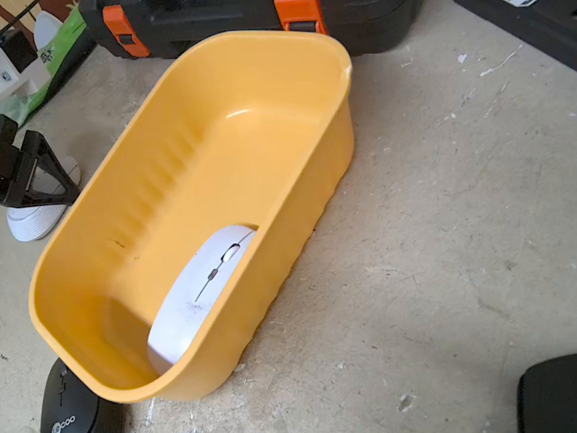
[request] Which of the white mouse located at (200, 283) and the yellow bin is the camera farther from?
[reply] The yellow bin is deeper.
[request] Looking at this picture, how long is the yellow bin?
[reply] Maybe 25.1 cm.
